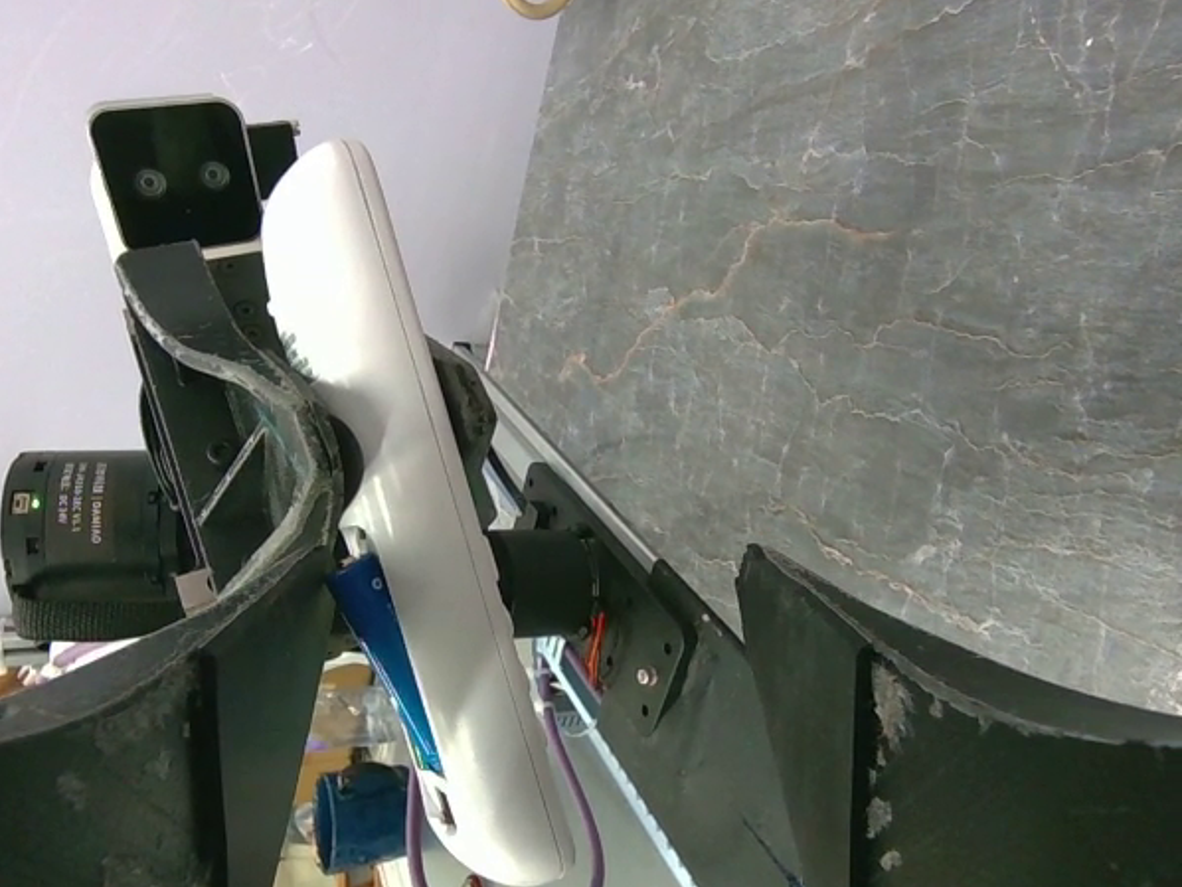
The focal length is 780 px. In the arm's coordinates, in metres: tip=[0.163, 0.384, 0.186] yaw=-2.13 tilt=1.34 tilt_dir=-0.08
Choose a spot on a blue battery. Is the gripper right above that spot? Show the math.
Blue battery: pixel (358, 585)
Spot straight below the gripper: (1064, 567)
Offset right in the picture: about -0.006 m
Offset up in the picture: about -0.004 m
Picture right, in the arm's axes = (cos(yaw), sin(yaw)) = (cos(-2.13), sin(-2.13)) = (-0.531, -0.848)
Picture up, in the arm's axes = (-sin(yaw), cos(yaw)) = (0.848, -0.531)
Move = offset right * picture right + offset up * picture up = -0.006 * (-0.531, -0.848) + (-0.004) * (0.848, -0.531) = (0.000, 0.007) m
Goal = tip + move = (0.163, 0.384) + (0.000, 0.007) = (0.163, 0.391) m
Length of the move = sqrt(0.000^2 + 0.007^2) = 0.007 m
Lined up (within 0.02 m)? 0.007 < 0.02, so yes
